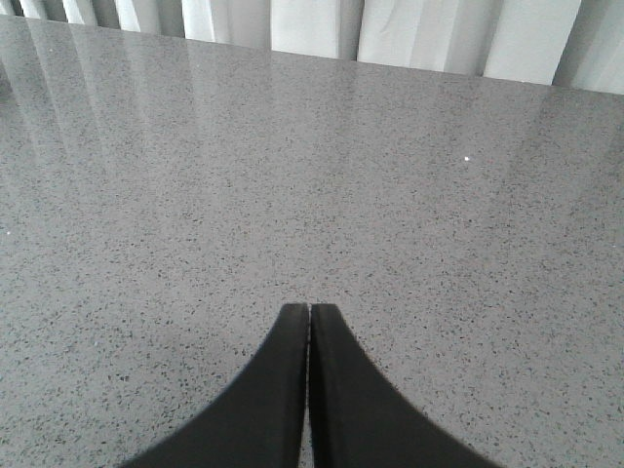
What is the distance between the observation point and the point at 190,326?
372mm

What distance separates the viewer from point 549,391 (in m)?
0.346

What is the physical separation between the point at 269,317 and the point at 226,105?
0.324 meters

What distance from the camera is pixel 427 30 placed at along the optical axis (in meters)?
0.660

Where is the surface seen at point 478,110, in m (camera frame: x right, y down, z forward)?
(0.218, -0.144, 0.621)

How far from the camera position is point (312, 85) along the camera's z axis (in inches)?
25.72

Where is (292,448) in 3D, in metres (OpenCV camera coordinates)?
(-0.002, 0.029, 0.061)

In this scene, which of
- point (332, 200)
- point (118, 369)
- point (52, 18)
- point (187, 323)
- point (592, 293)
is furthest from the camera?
point (52, 18)

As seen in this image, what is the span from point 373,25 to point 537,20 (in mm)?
211

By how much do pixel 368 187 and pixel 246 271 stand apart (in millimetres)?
166

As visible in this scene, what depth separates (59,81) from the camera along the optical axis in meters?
0.629

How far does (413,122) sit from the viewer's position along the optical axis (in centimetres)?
59.6

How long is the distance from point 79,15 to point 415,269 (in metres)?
0.661

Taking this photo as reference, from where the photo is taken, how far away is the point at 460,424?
0.326 metres

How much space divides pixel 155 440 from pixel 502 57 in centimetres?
63.1

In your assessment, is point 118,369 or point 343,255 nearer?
point 118,369

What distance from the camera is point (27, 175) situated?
492 millimetres

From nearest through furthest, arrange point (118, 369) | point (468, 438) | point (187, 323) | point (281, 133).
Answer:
point (468, 438) < point (118, 369) < point (187, 323) < point (281, 133)

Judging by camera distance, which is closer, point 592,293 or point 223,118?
point 592,293

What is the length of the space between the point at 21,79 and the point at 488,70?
2.074ft

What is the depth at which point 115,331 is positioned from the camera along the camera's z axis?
0.366 meters

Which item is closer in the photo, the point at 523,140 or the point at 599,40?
the point at 523,140

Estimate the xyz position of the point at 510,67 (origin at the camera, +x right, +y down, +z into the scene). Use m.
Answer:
(0.282, -0.216, 0.677)
